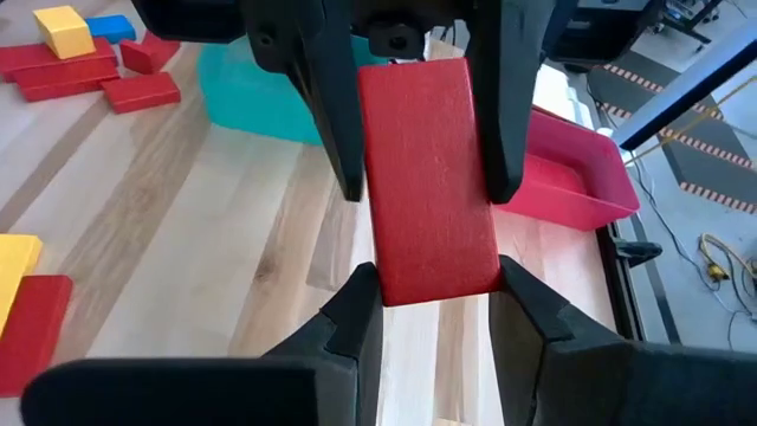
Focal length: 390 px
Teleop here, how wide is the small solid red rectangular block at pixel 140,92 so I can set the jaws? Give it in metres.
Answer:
0.033 m.
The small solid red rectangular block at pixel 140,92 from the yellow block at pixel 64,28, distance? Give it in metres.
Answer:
0.073 m.
